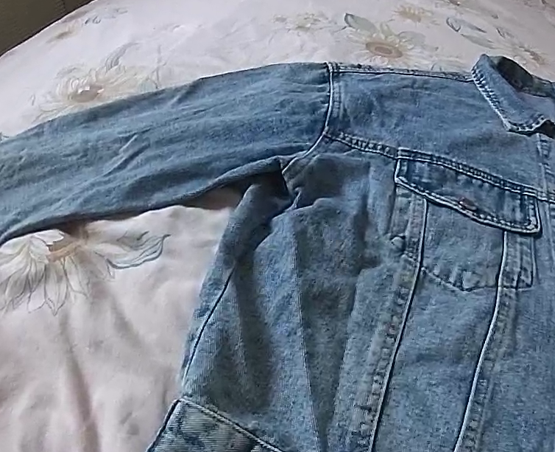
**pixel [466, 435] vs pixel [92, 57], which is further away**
That would be pixel [92, 57].

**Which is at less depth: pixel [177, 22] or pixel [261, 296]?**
Pretty sure it's pixel [261, 296].

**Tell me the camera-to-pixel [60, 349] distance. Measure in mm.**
It's roughly 252 millimeters from the lens.

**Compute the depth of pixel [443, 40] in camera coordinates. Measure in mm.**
Around 612 millimeters.

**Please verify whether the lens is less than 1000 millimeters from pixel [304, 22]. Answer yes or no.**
Yes.

